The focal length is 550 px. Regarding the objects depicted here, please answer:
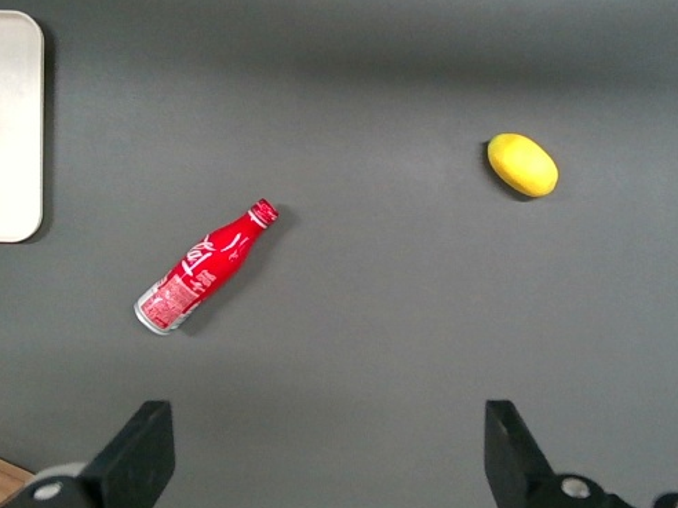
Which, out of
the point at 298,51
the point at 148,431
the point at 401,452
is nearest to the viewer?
the point at 148,431

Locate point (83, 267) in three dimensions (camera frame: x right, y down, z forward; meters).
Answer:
(-0.282, 0.015, 0.619)

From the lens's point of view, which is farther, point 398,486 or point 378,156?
point 398,486

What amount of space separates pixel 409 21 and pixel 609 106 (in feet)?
0.78

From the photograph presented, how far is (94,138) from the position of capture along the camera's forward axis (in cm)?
60.3

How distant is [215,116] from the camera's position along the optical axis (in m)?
0.59

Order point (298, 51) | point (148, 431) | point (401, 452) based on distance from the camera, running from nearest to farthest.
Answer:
point (148, 431) → point (298, 51) → point (401, 452)

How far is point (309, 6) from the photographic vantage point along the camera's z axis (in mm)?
581

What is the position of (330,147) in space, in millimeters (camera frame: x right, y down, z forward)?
(-10, -117, 596)

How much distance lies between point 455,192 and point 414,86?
12.5cm

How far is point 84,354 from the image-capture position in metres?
0.63

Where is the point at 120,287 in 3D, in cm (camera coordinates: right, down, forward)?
(-24.2, 3.6, 62.1)

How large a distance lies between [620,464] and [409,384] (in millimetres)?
256

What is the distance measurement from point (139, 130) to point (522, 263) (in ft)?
1.46

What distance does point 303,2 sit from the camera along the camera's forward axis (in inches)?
22.86

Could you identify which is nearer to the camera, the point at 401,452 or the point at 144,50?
the point at 144,50

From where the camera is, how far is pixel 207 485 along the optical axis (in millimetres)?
651

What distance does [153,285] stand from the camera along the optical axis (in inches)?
24.13

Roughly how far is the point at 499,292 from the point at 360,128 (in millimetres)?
239

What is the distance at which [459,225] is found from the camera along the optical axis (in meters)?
0.60

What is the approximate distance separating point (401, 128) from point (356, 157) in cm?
5.9

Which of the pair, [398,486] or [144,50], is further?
[398,486]

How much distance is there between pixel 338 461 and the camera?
642 millimetres
